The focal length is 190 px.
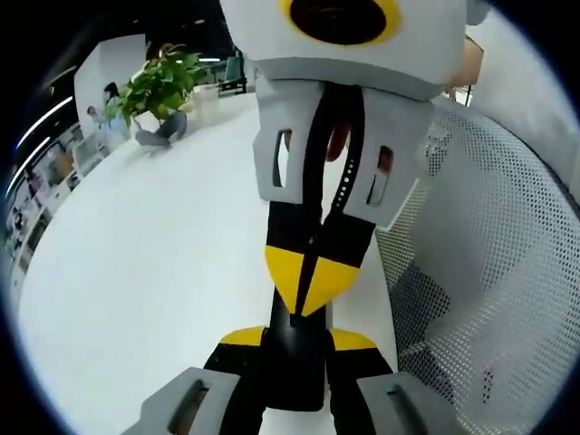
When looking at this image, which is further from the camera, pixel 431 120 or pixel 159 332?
pixel 159 332

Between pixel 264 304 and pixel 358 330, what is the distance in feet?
0.244

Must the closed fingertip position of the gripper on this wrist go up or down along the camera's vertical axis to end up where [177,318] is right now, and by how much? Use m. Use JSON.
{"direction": "down", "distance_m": 0.019}

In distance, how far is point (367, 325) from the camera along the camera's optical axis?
0.126 m

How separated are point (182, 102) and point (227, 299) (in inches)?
23.58

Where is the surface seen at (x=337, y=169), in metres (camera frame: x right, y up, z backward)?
(0.058, 0.098, -0.272)

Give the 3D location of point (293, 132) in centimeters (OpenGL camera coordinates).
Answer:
(-0.3, 4.5, -7.5)

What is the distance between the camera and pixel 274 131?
0.254 ft

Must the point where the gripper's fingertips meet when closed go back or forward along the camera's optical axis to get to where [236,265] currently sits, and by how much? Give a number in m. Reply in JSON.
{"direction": "forward", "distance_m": 0.039}

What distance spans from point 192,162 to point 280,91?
1.052ft

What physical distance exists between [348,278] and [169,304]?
15.1 centimetres

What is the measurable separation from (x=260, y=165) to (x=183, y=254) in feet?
0.466

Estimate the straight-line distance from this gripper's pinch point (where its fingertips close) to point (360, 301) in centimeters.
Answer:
5.3

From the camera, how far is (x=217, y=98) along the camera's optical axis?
0.436 m

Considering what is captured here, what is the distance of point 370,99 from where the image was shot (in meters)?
0.060

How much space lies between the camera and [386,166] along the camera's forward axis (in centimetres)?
7.4

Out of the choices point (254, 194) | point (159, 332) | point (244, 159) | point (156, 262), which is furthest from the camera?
point (244, 159)

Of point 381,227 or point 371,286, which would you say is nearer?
point 381,227

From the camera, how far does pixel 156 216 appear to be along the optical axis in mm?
210

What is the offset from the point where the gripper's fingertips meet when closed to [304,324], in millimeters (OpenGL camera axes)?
(6, -7, 10)

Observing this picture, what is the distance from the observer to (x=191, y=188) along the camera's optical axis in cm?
24.9

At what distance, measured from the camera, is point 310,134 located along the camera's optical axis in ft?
0.244

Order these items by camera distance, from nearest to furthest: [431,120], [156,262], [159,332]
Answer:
1. [431,120]
2. [159,332]
3. [156,262]

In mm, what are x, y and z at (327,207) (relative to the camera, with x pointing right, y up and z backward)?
(32, 32, -216)

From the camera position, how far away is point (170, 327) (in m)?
0.120

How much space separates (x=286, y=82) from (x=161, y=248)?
0.202 metres

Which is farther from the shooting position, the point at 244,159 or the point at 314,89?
the point at 244,159
